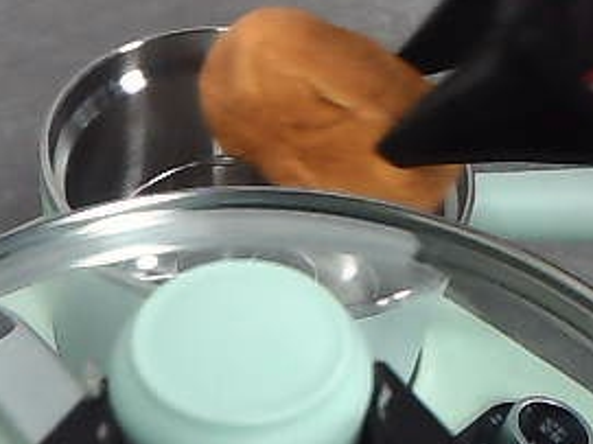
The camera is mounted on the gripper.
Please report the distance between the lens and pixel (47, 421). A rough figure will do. 201 mm.
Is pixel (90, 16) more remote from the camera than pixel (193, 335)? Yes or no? yes
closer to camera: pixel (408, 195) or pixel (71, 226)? Pixel (71, 226), I think.
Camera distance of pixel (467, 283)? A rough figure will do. Looks like 176 mm.
